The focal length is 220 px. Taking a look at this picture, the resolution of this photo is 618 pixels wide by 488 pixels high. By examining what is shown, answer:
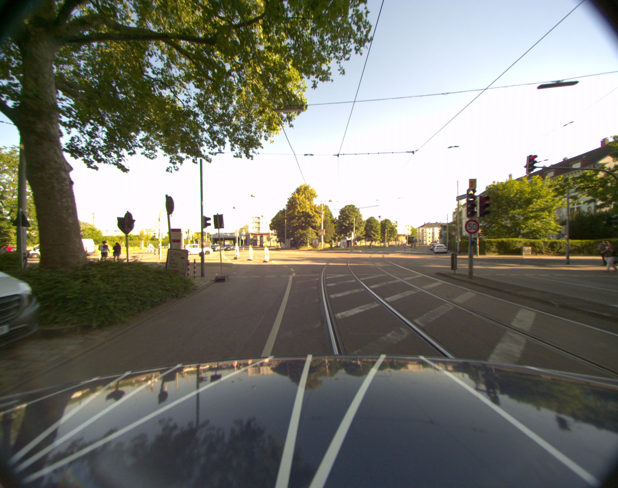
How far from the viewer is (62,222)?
537cm

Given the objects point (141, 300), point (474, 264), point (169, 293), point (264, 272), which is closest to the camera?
point (141, 300)

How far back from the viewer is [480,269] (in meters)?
12.9

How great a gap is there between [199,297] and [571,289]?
12.7 metres

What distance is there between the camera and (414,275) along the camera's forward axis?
10636 mm

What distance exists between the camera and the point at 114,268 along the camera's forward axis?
5.96 meters

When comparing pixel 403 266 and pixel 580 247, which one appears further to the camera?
pixel 580 247

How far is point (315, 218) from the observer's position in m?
49.4

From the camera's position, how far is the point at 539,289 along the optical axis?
7416mm

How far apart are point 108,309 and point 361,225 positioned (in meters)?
67.5

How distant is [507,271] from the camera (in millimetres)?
11898

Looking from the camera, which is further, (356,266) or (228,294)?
(356,266)

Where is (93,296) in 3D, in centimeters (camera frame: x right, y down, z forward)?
(-456, 105, 457)

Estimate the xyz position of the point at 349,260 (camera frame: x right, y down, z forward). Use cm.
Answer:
(343, 126, 1915)

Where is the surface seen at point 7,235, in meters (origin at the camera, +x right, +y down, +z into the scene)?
(-18.45, -0.65, 13.22)

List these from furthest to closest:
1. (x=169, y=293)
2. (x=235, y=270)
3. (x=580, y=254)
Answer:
1. (x=580, y=254)
2. (x=235, y=270)
3. (x=169, y=293)

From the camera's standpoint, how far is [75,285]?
4.80m

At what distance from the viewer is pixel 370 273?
1113 centimetres

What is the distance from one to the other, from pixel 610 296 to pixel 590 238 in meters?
30.4

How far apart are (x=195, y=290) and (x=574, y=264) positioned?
23.9 m

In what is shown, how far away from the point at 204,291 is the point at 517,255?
1266 inches

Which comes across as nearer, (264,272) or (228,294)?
(228,294)

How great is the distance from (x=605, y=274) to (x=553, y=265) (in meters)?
4.48
